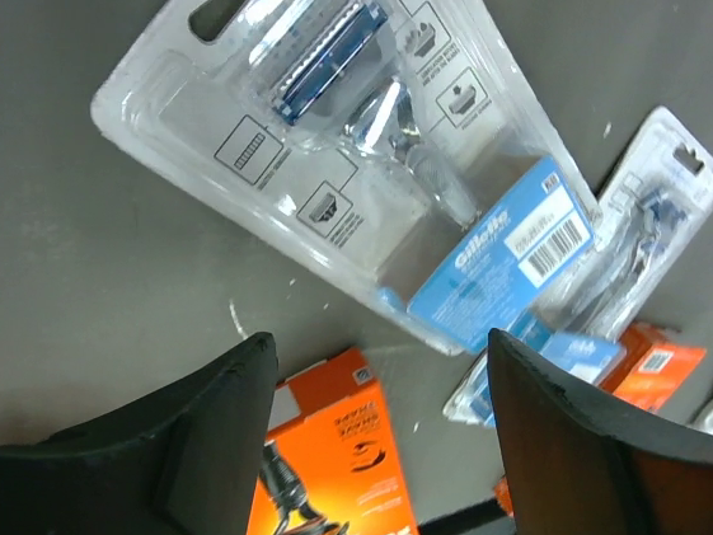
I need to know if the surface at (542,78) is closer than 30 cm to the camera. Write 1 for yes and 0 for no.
1
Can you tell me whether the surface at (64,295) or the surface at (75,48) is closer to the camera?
The surface at (75,48)
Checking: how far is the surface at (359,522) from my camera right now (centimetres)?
27.2 cm
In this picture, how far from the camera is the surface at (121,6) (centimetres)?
12.2 cm
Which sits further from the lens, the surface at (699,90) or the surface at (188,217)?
The surface at (699,90)
